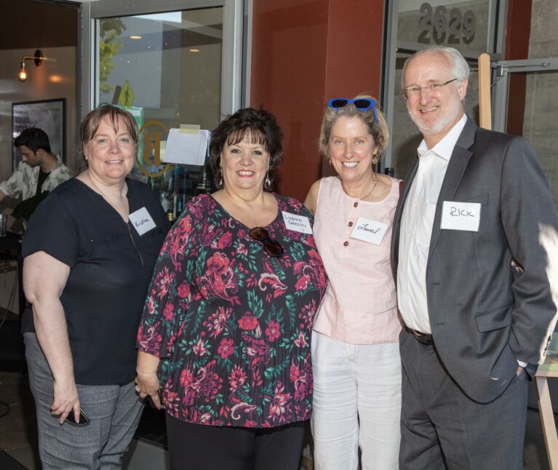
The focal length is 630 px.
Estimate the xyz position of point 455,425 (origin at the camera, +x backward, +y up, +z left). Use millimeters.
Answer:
(-2088, -633, -583)

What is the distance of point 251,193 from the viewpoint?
7.76 ft

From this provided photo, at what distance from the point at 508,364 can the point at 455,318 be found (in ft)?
0.72

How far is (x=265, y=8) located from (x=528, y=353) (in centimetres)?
209

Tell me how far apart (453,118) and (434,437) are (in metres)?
1.12

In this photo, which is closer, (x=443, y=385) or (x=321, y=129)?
(x=443, y=385)

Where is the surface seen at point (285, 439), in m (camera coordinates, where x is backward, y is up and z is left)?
(-2.29, -0.74, -0.02)

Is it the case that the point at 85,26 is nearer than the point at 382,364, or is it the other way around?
the point at 382,364

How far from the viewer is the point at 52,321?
2146 millimetres

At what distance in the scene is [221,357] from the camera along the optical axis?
7.10ft

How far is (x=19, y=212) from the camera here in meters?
4.89

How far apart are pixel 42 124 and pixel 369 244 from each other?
6503mm

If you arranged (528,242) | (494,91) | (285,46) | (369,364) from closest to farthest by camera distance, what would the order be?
(528,242), (369,364), (285,46), (494,91)

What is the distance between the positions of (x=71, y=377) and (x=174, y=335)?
38 cm

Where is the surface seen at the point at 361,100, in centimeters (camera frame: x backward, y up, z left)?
(-236, 50, -31)

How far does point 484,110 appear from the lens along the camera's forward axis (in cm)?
263

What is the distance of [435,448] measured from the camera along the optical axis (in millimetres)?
2279

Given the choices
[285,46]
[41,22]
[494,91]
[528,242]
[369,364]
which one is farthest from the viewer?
[41,22]

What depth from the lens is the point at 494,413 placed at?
6.64ft

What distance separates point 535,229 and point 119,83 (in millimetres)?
2490

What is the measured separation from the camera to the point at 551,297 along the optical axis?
189 centimetres

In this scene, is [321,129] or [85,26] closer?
[321,129]

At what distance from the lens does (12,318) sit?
6980mm
